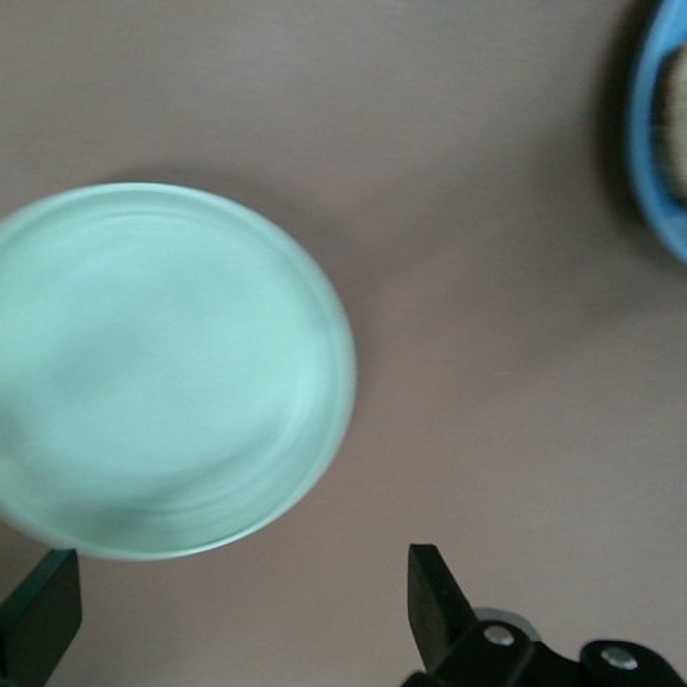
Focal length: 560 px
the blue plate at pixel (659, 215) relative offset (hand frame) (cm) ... right 20.8, up 12.1, forward 13.5
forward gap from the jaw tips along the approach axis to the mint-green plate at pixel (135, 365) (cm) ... 12.4
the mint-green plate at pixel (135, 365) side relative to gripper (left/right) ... left
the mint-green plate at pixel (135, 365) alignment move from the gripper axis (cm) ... left 6.5, up 4.3
